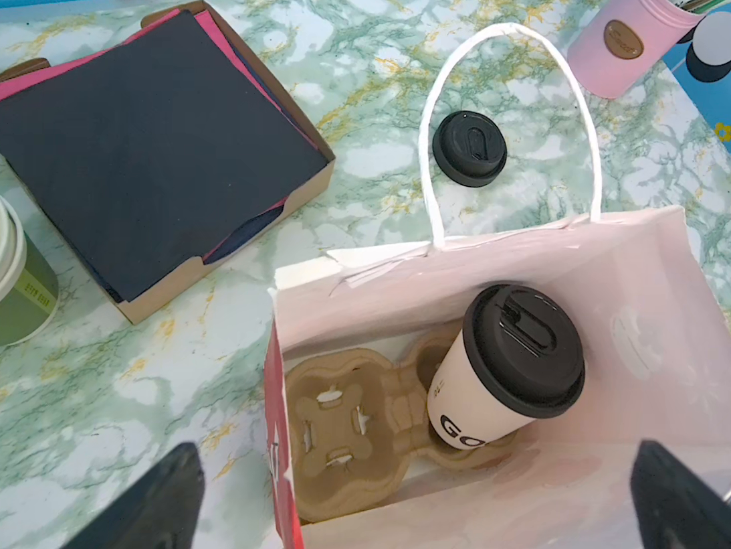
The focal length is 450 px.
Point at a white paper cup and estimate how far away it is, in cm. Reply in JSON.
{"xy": [509, 373], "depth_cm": 26.5}
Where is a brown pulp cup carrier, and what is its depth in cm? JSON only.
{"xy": [358, 398], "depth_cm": 33.2}
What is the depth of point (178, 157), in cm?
36.1
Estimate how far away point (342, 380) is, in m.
0.33
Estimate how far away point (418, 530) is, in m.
0.27
